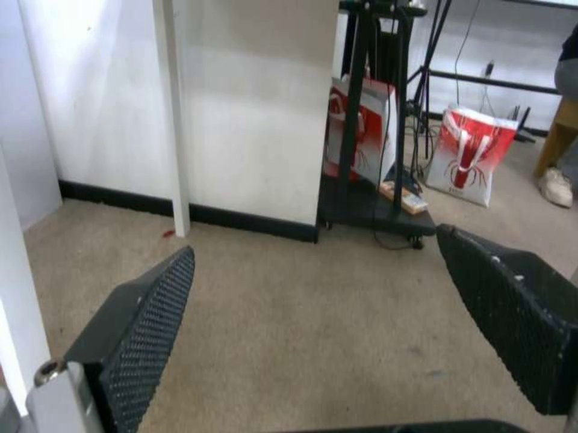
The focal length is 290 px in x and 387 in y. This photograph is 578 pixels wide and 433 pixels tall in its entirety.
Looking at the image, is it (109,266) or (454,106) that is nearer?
(109,266)

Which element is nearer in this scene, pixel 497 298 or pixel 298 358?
pixel 497 298

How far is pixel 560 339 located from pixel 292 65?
2.699ft

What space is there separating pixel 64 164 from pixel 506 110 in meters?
3.290

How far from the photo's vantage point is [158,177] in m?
0.976

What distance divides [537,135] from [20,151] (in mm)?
3646

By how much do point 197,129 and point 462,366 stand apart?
2.830 ft

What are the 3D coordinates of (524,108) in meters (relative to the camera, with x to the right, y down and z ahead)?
(2.120, -0.785, 2.653)

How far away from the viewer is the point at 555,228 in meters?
1.319

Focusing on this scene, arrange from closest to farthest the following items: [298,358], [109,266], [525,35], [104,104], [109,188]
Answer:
[298,358]
[109,266]
[104,104]
[109,188]
[525,35]

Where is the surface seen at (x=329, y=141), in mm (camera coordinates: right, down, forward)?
(145, -236, 1136)

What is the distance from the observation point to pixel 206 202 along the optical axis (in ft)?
3.238

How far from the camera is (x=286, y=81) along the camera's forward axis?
82.6 cm

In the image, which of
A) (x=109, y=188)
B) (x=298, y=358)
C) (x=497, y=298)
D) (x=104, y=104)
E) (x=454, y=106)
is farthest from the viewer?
(x=454, y=106)

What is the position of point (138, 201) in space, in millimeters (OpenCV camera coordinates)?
(-529, -54, 1004)

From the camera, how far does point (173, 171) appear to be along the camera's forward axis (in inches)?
33.69

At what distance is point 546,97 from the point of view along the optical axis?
8.524 ft

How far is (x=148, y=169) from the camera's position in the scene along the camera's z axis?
3.176 ft

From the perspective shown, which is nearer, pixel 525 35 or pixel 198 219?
pixel 198 219

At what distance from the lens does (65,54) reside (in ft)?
2.805

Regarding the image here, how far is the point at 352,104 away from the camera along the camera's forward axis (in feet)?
3.111

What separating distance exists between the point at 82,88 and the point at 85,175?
0.228 m

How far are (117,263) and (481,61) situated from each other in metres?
3.050
